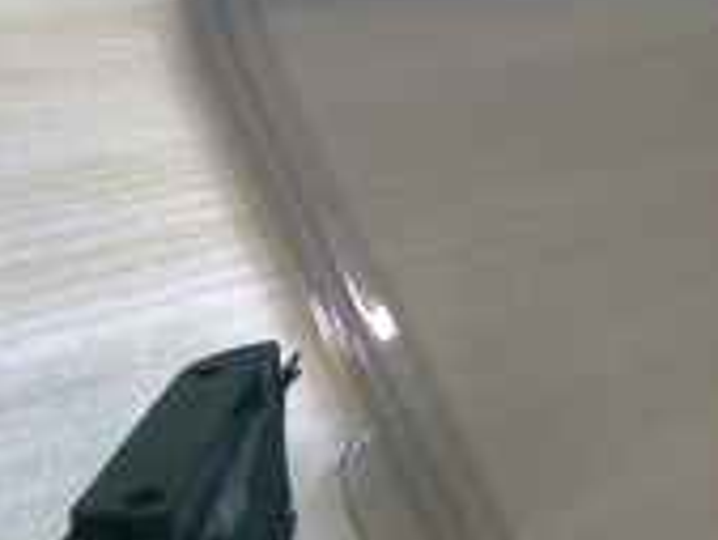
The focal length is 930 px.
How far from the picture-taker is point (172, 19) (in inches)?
5.93

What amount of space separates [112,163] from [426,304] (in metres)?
0.049

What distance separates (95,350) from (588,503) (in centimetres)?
7.4

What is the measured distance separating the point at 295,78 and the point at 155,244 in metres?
0.041

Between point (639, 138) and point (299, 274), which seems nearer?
point (299, 274)

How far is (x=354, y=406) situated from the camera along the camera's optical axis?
0.420 ft

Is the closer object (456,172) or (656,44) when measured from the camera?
(456,172)

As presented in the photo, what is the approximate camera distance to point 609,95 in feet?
0.612

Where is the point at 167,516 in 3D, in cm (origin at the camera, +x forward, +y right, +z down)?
(6.6, -1.3, 1.8)

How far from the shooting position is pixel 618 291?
16.0 centimetres

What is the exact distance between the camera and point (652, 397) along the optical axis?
15.1cm

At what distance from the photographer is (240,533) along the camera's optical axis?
8.0 cm

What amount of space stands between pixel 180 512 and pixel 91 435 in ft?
0.163

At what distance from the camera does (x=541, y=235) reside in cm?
15.9

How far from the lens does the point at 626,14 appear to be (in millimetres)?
204

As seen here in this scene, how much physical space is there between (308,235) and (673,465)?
0.228 feet

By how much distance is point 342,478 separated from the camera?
12.2 centimetres

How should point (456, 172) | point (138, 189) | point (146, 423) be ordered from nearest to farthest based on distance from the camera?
point (146, 423), point (138, 189), point (456, 172)

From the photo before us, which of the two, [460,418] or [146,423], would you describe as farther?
[460,418]

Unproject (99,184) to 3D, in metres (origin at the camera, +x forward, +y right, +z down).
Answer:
(0.131, -0.035, -0.011)

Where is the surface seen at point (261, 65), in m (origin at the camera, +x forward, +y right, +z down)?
(0.153, -0.015, -0.032)

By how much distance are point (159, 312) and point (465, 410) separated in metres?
0.046

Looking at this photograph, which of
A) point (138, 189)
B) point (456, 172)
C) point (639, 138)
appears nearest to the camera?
point (138, 189)
